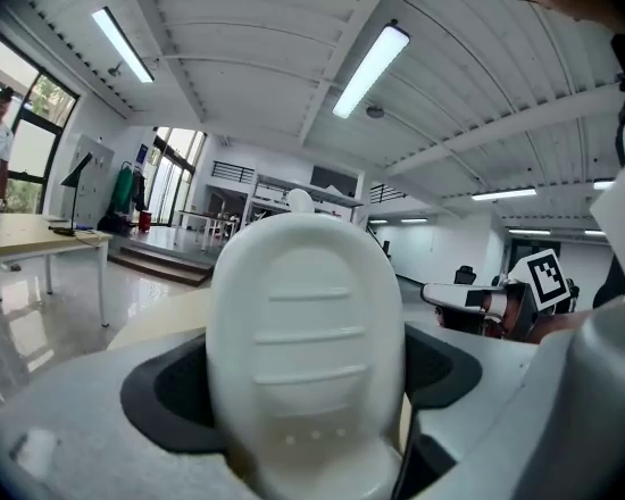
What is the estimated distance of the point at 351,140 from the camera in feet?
8.216

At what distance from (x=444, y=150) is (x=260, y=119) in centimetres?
284.3

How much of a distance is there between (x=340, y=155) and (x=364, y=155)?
0.447 m

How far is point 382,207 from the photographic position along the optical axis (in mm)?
5467

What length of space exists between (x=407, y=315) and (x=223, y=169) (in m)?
6.451

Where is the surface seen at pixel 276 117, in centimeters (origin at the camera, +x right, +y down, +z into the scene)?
(-53.8, -204.7, 220.7)

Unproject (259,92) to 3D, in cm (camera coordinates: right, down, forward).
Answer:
(-67.2, -205.7, 168.7)

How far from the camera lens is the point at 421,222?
515.1 centimetres

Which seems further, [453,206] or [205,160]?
[205,160]

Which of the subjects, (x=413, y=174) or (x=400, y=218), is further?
(x=400, y=218)

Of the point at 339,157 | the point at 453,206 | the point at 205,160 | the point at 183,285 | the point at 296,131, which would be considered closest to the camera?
the point at 183,285

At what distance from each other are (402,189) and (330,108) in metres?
2.353

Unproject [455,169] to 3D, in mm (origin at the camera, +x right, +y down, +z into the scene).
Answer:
(2521, -1375, 2362)

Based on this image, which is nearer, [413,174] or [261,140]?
[261,140]

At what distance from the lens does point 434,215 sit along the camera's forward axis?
15.676ft

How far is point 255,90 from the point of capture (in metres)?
1.640

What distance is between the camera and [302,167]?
18.232 ft

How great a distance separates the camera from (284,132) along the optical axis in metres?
2.604

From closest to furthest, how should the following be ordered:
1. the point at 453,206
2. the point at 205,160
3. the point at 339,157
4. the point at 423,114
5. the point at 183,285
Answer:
the point at 423,114
the point at 183,285
the point at 339,157
the point at 453,206
the point at 205,160

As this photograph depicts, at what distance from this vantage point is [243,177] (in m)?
5.188

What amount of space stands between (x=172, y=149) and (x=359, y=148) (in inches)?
194.16

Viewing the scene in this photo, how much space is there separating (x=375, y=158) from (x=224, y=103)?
2.736 metres

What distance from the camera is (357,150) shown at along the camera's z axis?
2.769m
